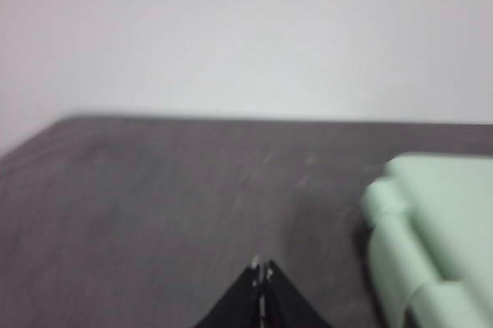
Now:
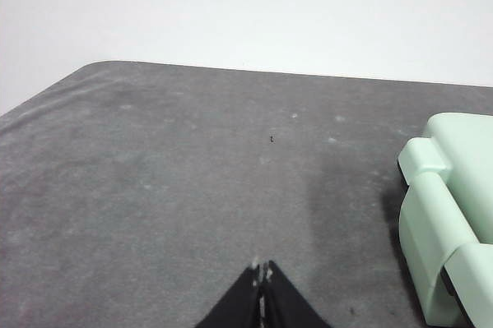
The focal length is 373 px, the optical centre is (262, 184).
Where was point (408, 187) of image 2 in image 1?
[373, 227]
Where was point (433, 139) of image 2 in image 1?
[393, 181]
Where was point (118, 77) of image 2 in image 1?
[92, 129]
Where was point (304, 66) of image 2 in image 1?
[274, 112]
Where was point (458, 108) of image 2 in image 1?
[420, 146]
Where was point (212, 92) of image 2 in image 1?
[186, 140]
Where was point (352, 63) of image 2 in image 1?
[319, 107]
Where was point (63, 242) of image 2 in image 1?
[36, 302]
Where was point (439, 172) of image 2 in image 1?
[400, 212]
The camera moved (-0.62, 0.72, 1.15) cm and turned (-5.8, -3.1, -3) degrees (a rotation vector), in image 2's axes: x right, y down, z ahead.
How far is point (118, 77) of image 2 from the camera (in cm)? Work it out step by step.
Same point in image 1: (92, 129)
Lens distortion: small
Corrected for the turn = (92, 129) rotated by (5.8, 3.1, 3) degrees = (117, 83)
Parallax in y = 83 - 77 = 6 px, too small to triangulate
Depth: about 62.2 cm
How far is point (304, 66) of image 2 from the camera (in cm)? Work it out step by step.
Same point in image 1: (274, 112)
Lens distortion: small
Corrected for the turn = (274, 112) rotated by (5.8, 3.1, 3) degrees = (300, 73)
Parallax in y = 73 - 66 = 7 px, too small to triangulate
Depth: about 67.5 cm
